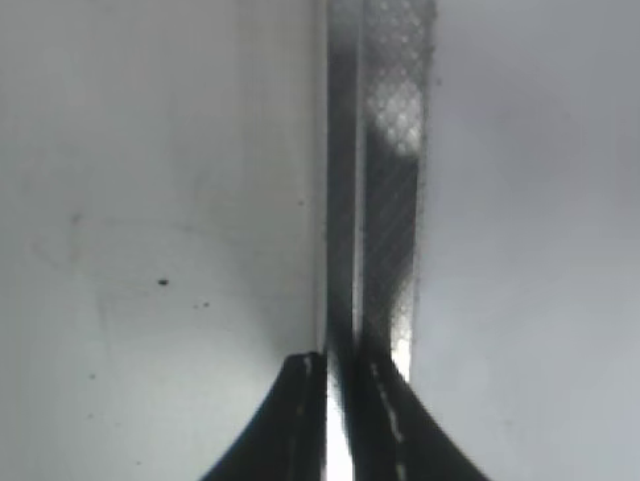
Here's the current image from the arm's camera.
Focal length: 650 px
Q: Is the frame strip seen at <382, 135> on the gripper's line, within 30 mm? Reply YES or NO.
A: NO
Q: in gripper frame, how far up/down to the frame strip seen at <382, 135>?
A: up by 49 mm
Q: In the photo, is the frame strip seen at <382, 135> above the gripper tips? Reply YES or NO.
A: YES
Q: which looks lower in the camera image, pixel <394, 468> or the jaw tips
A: pixel <394, 468>
